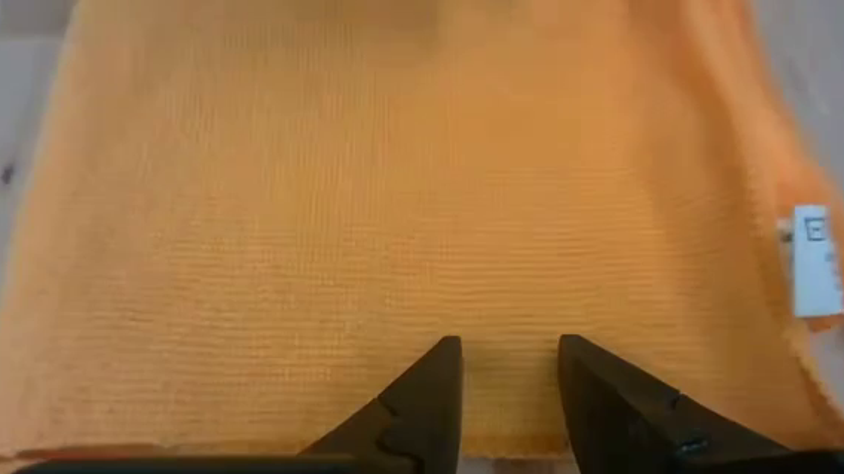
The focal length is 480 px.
Find the gripper displacement, left-right and up-down in the camera view, that aligns it with the white label at column 816, row 268. No need to be exact. Reply in plain English.
You'd go 8 cm right and 1 cm up.

How much does the wrist need to advance for the fingertips to be even with the white label at column 816, row 268? No need to be exact. Reply in plain English.
2 cm forward.

